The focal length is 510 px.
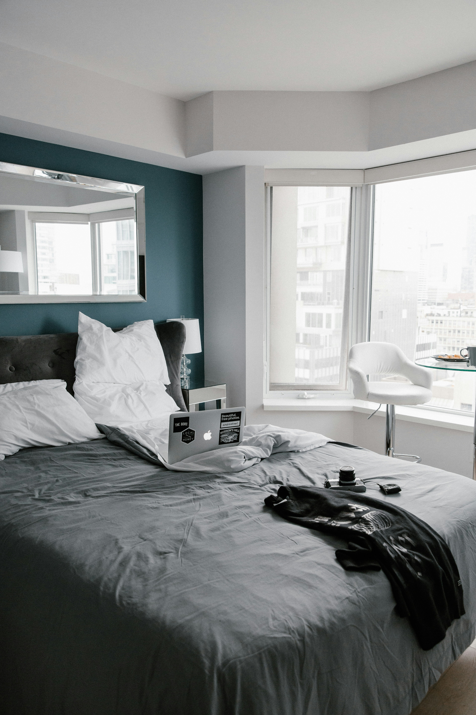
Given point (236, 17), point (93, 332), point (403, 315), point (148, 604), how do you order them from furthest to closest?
point (403, 315), point (93, 332), point (236, 17), point (148, 604)

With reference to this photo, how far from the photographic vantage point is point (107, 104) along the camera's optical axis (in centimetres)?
335

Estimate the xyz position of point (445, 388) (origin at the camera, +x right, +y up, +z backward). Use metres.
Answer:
(1.67, -0.25, -4.09)

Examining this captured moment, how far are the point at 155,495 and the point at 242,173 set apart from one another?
2.90 metres

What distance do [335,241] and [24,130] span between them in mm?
2547

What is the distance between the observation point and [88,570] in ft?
4.91

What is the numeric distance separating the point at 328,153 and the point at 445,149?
830mm

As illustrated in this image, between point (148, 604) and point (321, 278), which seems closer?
point (148, 604)

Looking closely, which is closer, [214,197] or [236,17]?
[236,17]

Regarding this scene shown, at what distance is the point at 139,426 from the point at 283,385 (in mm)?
1792

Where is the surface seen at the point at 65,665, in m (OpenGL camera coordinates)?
(-0.46, -0.82, -1.36)

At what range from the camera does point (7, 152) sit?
3.21 m

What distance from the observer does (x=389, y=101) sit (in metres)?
3.57

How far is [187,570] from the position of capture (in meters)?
1.48

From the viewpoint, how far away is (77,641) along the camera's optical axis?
4.44 ft

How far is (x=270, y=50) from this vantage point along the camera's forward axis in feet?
9.83

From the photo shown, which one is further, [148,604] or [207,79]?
[207,79]

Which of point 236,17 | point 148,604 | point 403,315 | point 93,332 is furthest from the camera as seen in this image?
point 403,315

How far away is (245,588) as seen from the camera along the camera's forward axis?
1385 mm

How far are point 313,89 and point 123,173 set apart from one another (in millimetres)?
1510

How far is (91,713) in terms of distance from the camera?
1260 mm

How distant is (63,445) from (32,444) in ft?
0.54

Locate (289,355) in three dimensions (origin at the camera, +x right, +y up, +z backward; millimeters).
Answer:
(459, 20, -4531)
